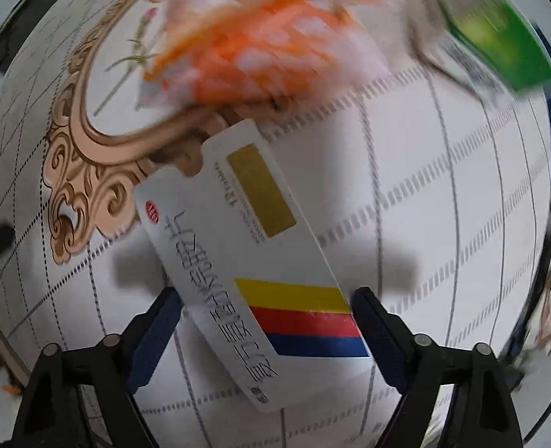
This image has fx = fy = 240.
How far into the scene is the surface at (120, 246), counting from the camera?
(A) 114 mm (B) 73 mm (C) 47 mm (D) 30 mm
(A)
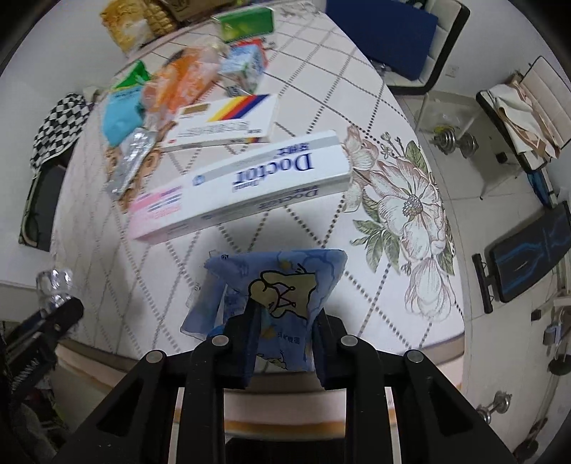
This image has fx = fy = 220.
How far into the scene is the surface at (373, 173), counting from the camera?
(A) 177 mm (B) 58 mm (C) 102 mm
(A)
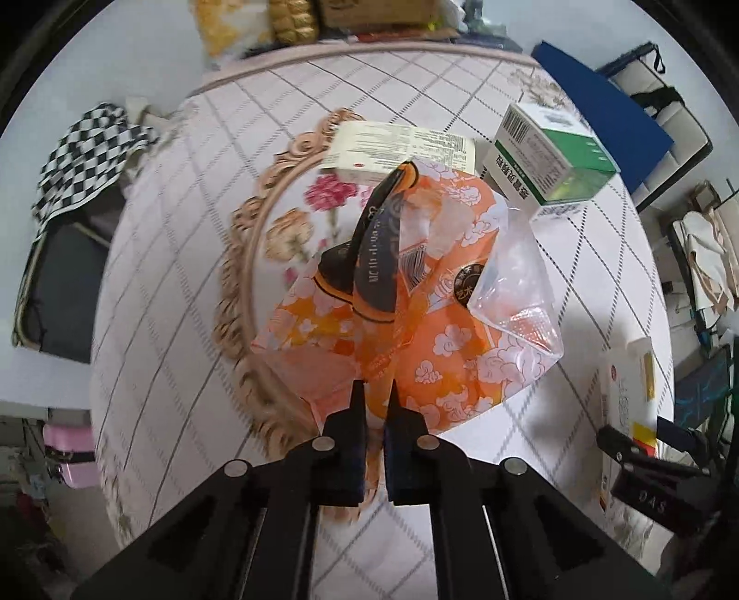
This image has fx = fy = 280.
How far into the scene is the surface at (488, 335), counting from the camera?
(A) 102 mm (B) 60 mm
(A)
